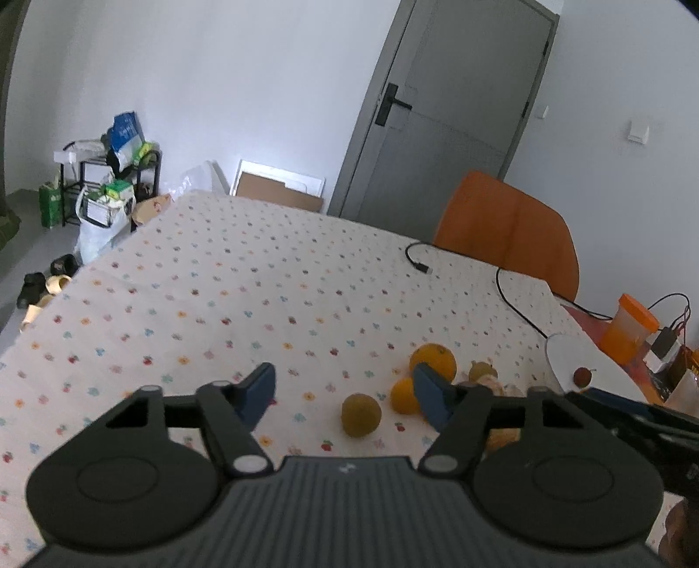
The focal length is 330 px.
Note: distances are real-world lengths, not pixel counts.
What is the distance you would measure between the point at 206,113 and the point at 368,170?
920 millimetres

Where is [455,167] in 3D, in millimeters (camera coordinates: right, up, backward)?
(585, 684, -1620)

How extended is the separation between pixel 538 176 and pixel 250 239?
5.056 feet

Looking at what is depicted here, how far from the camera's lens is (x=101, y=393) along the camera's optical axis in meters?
0.151

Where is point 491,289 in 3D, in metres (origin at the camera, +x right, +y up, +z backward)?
(0.228, 0.005, -0.483)

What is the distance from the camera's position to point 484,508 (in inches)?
1.76

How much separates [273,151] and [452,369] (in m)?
1.591

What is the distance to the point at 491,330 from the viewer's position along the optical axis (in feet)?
1.219

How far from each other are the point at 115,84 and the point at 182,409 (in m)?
2.067

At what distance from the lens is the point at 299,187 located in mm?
1632

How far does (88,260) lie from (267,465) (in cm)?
173.8

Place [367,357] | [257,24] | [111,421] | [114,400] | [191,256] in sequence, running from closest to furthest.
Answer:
[111,421] < [114,400] < [367,357] < [191,256] < [257,24]

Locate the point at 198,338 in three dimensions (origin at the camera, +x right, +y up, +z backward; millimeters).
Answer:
(-110, -34, -222)

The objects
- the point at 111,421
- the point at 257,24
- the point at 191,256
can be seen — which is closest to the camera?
the point at 111,421

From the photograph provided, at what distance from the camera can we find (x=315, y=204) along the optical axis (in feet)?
5.434

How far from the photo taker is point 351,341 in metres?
0.278

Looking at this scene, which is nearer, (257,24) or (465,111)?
(257,24)

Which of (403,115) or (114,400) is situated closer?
(114,400)

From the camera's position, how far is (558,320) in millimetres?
482

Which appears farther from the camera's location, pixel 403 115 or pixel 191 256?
pixel 403 115

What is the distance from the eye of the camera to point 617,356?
43.3cm

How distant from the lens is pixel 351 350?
26.9 cm

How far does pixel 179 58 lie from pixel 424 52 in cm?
126.5
